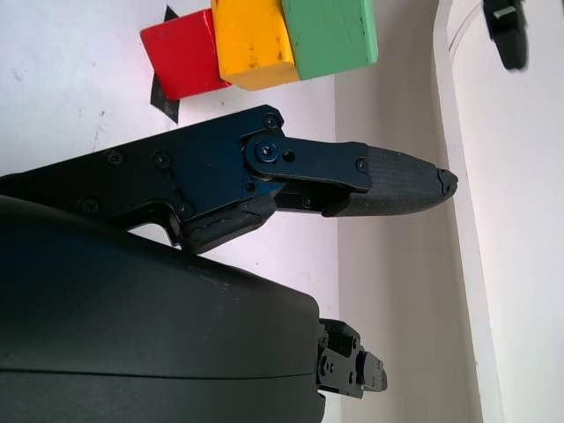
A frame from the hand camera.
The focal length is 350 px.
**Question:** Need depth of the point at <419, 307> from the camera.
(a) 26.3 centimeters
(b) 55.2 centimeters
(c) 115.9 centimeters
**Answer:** b

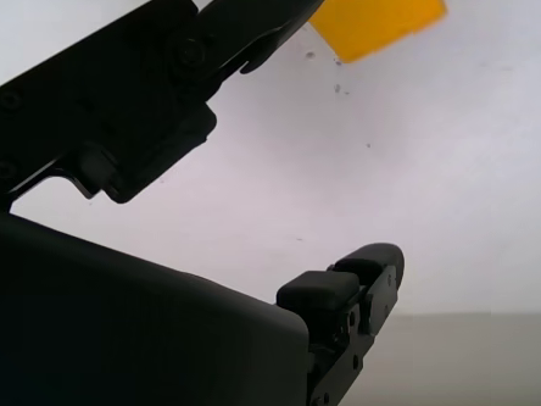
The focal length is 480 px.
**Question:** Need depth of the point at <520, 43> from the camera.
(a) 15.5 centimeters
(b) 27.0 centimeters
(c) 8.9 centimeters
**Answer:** b

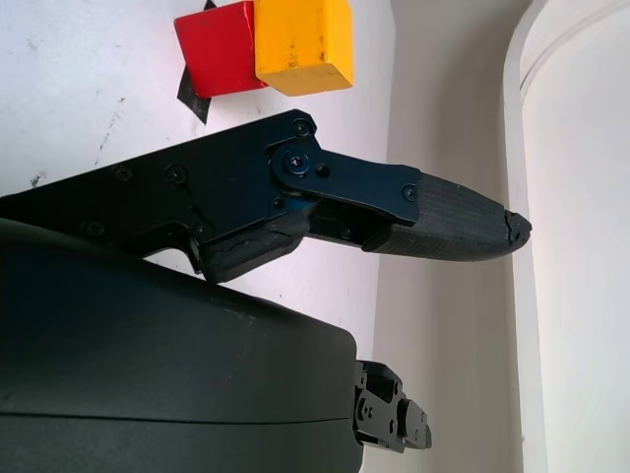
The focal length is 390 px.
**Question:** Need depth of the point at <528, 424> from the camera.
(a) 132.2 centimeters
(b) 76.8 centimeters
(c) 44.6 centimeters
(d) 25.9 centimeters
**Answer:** c

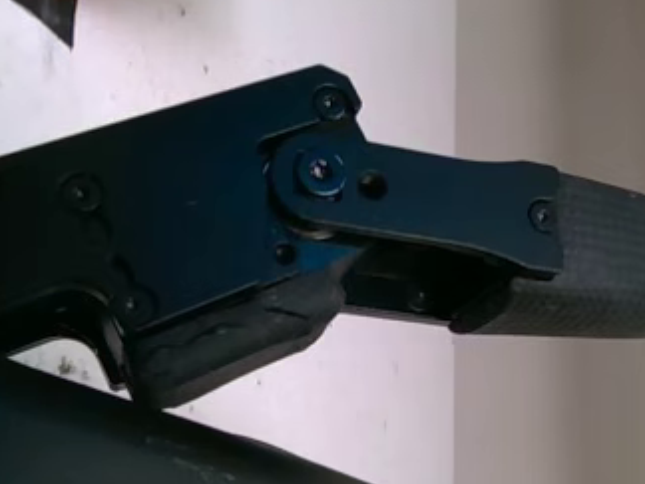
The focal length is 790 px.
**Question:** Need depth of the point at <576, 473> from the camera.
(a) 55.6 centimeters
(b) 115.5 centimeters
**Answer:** a

